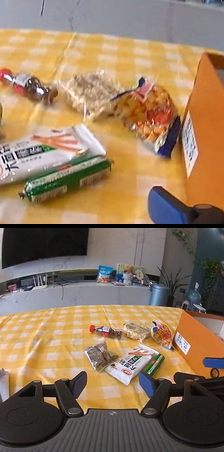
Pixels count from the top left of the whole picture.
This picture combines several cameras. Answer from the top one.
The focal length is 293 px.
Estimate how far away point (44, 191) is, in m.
0.245
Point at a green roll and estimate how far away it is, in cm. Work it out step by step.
Location: (70, 179)
Endpoints: (19, 194), (112, 162)
Size in pixels = sqrt((112 - 19)^2 + (194 - 162)^2) = 98 px
True size: about 9.0 cm
Depth = focal length * true size / size in pixels = 293 * 9.0 / 98 = 26.9 cm
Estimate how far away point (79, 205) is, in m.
0.251
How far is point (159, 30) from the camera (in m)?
1.511
